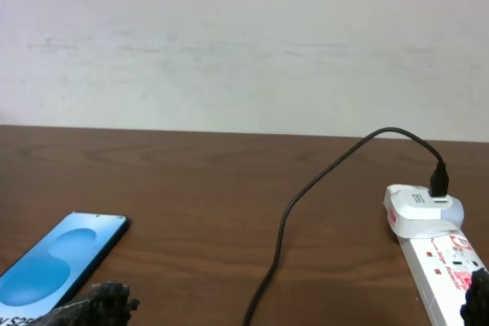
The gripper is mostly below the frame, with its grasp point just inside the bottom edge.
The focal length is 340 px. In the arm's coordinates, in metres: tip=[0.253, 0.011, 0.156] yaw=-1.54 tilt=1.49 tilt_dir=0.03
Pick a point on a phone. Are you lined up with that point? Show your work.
Phone: at (46, 276)
Spot straight below the gripper: below the picture
Offset right in the picture ≈ -0.216 m
Offset up in the picture ≈ 0.159 m
Picture right, in the arm's axes = (cos(yaw), sin(yaw)) = (cos(-1.54), sin(-1.54)) = (0.031, -1.000)
Picture up, in the arm's axes = (-sin(yaw), cos(yaw)) = (1.000, 0.031)
Move = offset right × picture right + offset up × picture up = -0.216 × (0.031, -1.000) + 0.159 × (1.000, 0.031) = (0.152, 0.221) m
New position = tip + move = (0.253, 0.011) + (0.152, 0.221) = (0.405, 0.232) m
Length of the move = √(0.152² + 0.221²) = 0.268 m
Lined up (within 0.02 m)? 0.268 ≥ 0.02, so no
